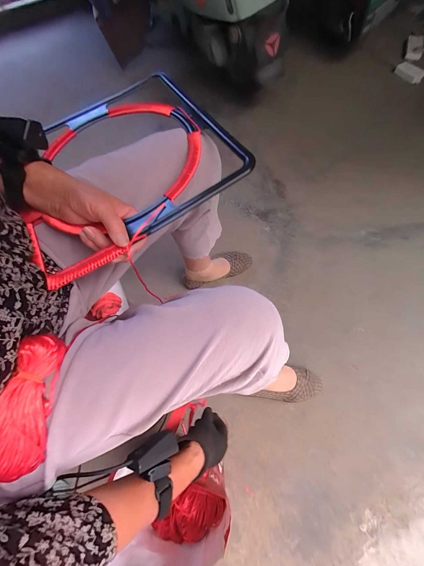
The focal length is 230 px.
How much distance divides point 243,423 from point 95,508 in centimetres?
46.6

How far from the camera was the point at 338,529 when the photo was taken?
0.566 m

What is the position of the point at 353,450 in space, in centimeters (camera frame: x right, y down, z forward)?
(37.8, 44.6, 62.2)

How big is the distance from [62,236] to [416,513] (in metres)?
0.993

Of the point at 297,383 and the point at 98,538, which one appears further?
the point at 297,383

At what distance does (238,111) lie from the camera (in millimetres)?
1263

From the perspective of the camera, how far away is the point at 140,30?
3.650 ft

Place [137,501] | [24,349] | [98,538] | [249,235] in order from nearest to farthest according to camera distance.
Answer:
[24,349], [98,538], [137,501], [249,235]

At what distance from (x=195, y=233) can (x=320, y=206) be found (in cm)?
74.1

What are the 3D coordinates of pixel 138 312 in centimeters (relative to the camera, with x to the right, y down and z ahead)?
(-9.0, 3.6, 28.6)

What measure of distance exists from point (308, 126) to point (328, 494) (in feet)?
5.270

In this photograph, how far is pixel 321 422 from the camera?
0.650 metres

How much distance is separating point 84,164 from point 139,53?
1.288 m

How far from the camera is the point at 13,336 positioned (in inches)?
8.14

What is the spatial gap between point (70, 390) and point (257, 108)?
1.485 metres

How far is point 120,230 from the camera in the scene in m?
0.284

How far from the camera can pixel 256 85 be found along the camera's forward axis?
106.0cm

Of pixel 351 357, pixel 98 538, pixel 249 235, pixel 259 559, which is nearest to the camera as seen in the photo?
pixel 98 538

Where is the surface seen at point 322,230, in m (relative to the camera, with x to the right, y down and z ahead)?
(0.434, -0.206, 0.917)

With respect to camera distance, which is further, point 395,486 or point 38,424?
point 395,486

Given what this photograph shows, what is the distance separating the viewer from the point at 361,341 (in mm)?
745

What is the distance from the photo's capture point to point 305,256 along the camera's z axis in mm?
876

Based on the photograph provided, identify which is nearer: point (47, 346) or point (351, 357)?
point (47, 346)
